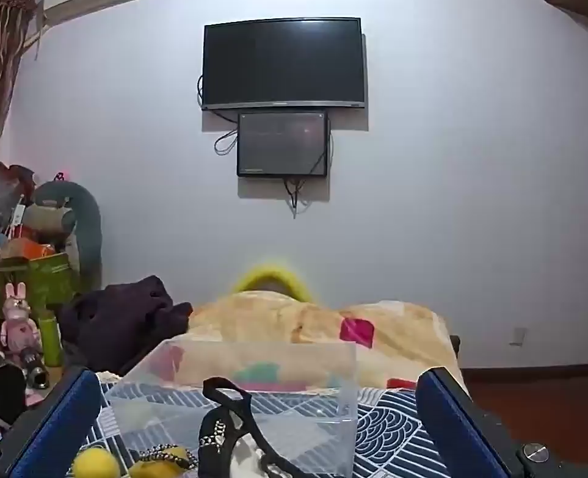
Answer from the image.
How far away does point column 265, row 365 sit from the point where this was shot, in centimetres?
46.0 centimetres
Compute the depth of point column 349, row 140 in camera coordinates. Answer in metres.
1.629 metres
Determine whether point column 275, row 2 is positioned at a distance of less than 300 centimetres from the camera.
Yes
